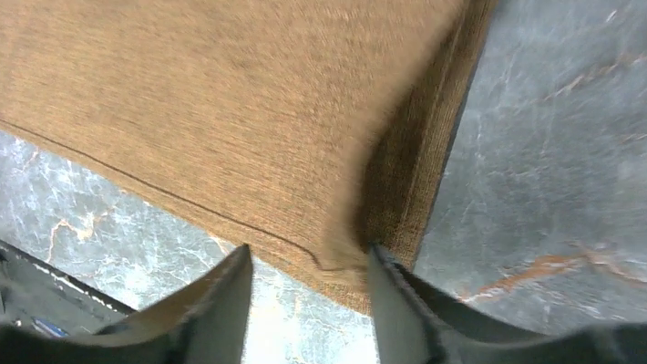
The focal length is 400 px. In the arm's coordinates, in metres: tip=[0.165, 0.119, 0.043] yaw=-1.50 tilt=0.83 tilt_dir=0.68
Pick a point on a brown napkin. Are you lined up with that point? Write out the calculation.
Brown napkin: at (226, 96)
Going straight down, the gripper lands at: (349, 232)
Gap right in the picture ≈ -0.068 m
Gap up in the picture ≈ 0.060 m
Picture right, in the arm's axes = (cos(yaw), sin(yaw)) = (cos(-1.50), sin(-1.50)) = (0.071, -0.997)
Picture up, in the arm's axes = (-sin(yaw), cos(yaw)) = (0.997, 0.071)
Move = gap right * picture right + gap up * picture up = -0.068 * (0.071, -0.997) + 0.060 * (0.997, 0.071) = (0.055, 0.072) m
New position = tip + move = (0.165, 0.119) + (0.055, 0.072) = (0.220, 0.191) m
Length of the move = sqrt(0.055^2 + 0.072^2) = 0.091 m
Lined up (within 0.02 m)? 0.091 >= 0.02, so no
